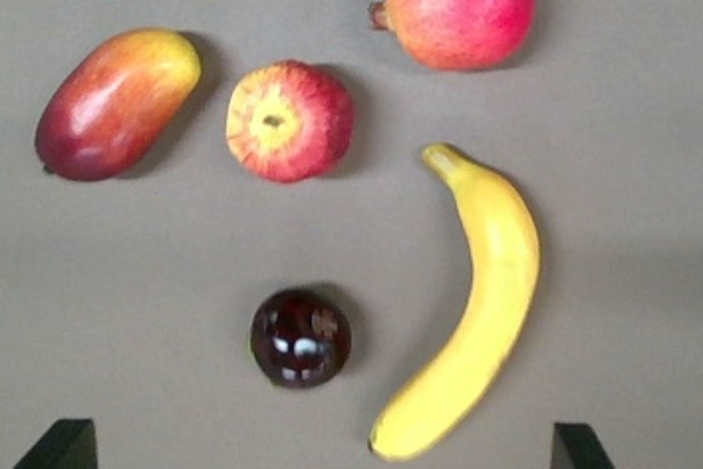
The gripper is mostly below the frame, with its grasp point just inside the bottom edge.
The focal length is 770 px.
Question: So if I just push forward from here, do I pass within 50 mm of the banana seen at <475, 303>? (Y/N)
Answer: N

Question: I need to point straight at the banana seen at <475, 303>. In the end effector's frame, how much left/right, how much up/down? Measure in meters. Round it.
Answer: right 0.07, down 0.03

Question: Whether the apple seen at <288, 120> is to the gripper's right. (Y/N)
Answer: N

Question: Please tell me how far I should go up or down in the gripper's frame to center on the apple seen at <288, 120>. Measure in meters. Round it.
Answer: up 0.07

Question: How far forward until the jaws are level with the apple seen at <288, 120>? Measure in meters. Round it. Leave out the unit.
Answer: 0.25

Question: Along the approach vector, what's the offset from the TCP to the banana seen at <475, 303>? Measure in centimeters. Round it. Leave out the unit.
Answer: 26

